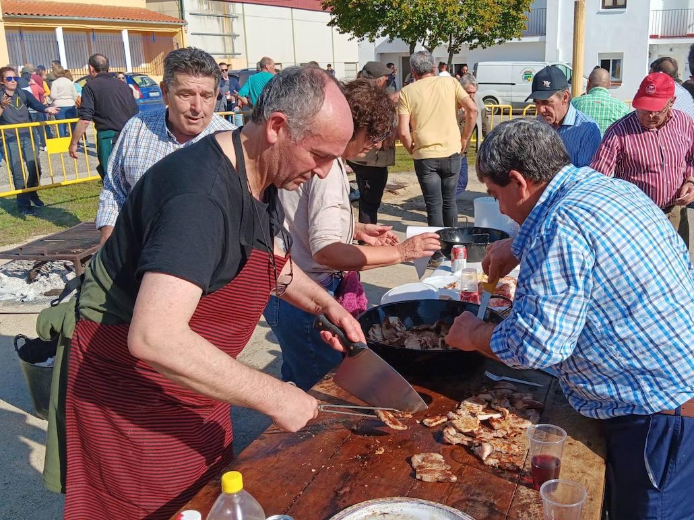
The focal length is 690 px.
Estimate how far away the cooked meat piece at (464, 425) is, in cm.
218.8
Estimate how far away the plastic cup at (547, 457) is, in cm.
196.5
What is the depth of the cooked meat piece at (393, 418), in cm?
222.7
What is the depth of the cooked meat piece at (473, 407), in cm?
231.1
